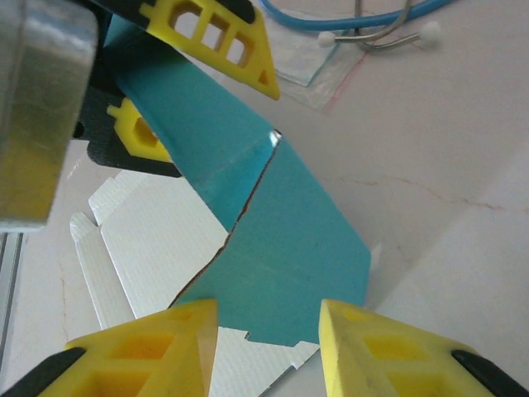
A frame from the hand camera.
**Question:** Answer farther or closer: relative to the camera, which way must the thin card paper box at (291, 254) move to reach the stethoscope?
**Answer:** Farther.

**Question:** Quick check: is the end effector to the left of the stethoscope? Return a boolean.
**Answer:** True

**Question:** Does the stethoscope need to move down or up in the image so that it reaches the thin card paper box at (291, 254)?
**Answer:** Down.

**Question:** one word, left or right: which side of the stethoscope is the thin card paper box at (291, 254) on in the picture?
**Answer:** Left.

